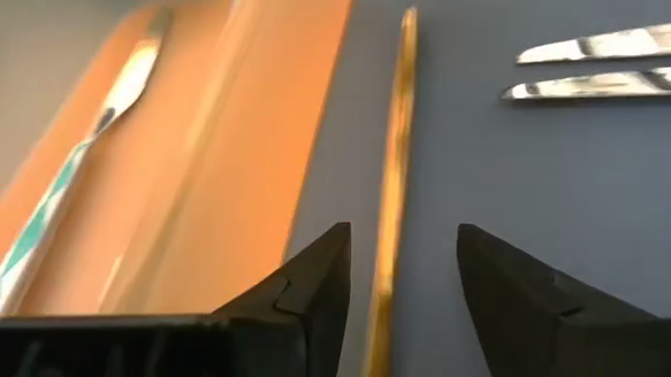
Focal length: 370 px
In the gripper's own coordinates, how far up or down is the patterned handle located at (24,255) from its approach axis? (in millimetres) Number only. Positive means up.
-25
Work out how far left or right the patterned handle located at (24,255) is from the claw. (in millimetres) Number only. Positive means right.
-148
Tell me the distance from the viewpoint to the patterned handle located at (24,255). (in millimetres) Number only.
147
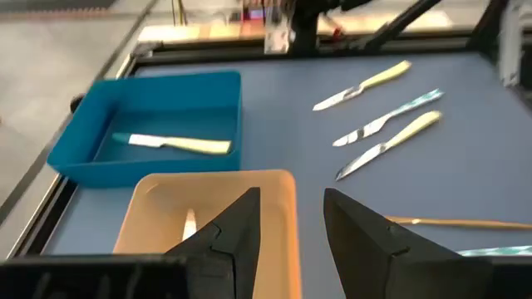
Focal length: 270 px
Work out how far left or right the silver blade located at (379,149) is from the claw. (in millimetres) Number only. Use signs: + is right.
+156
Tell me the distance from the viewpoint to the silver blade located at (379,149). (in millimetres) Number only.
405
